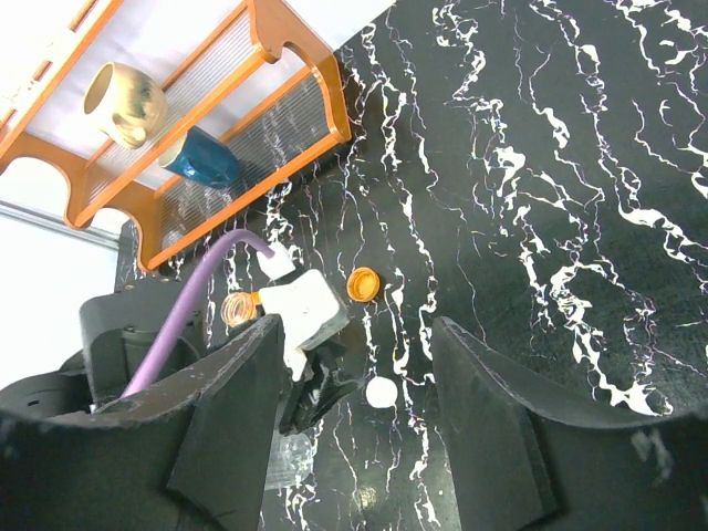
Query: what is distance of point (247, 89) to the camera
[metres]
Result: Approximately 0.744 m
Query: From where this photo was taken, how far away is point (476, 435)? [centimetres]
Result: Approximately 9.3 cm
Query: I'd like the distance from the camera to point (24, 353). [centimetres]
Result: Approximately 81.6 cm
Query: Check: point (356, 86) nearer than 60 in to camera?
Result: Yes
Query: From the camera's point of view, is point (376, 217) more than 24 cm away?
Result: Yes
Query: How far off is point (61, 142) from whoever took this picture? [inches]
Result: Approximately 29.8 in
